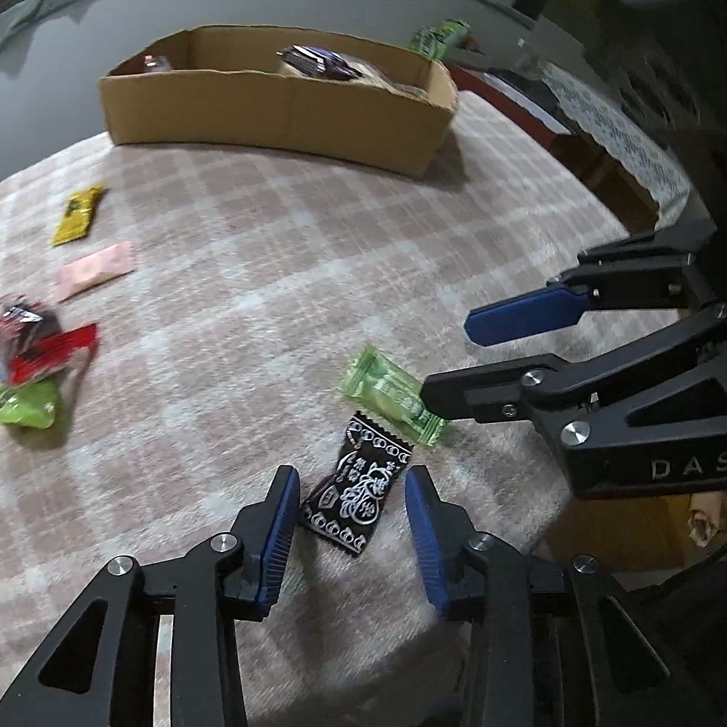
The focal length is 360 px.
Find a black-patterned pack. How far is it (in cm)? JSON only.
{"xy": [341, 509], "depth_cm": 12.5}
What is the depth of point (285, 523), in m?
0.097
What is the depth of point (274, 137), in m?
0.195
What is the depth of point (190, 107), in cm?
16.3
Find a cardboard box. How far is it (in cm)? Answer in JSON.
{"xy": [223, 92], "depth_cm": 15.5}
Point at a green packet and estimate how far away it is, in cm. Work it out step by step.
Pixel: (374, 381)
Edge pixels: (351, 365), (441, 432)
Size in pixels = √((441 - 351)² + (432 - 365)²) = 112 px
True size ≈ 4.8 cm
Depth = focal length × true size / size in pixels = 360 × 4.8 / 112 = 15.4 cm
